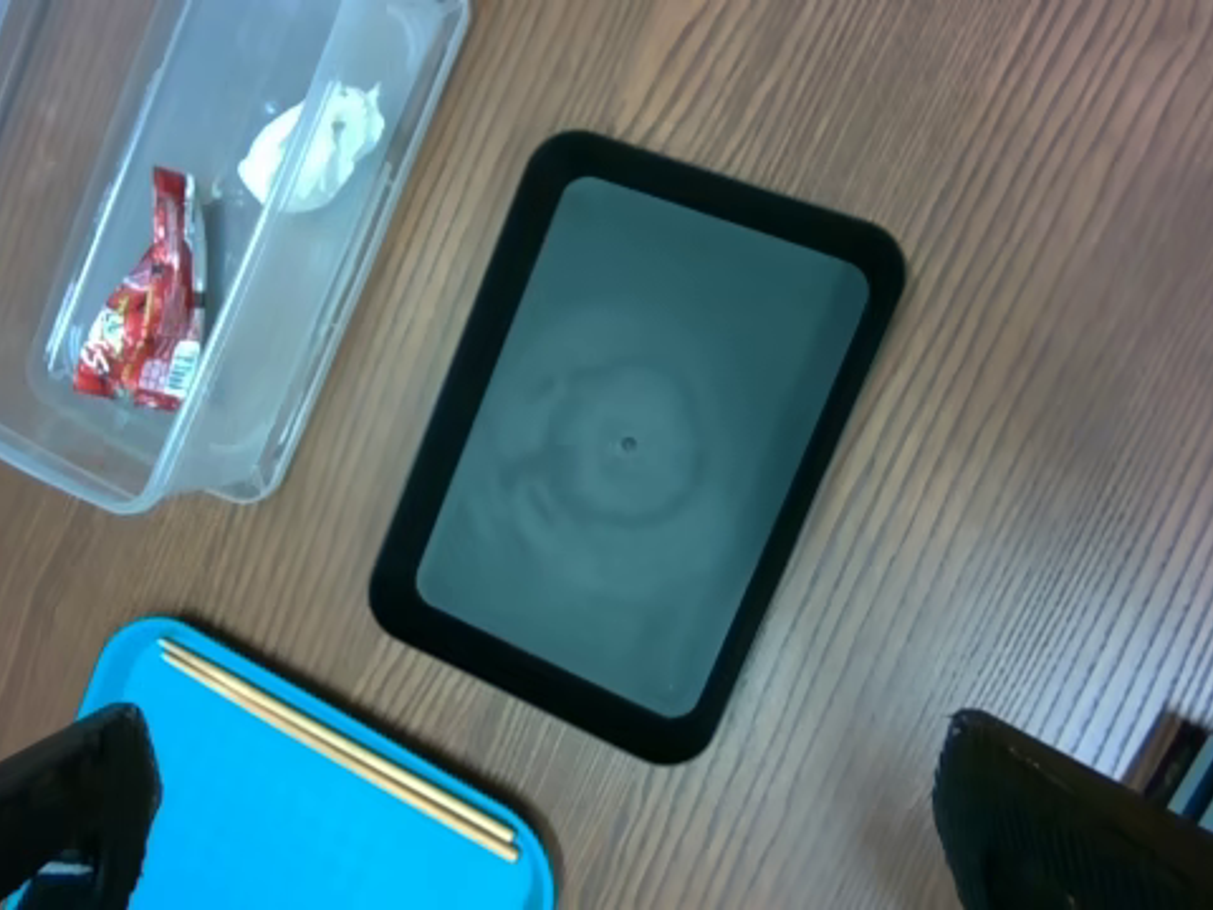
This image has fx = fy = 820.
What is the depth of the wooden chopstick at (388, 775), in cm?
48.2
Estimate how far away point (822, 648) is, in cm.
41.0
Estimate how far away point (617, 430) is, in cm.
43.0
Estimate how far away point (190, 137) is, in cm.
48.7
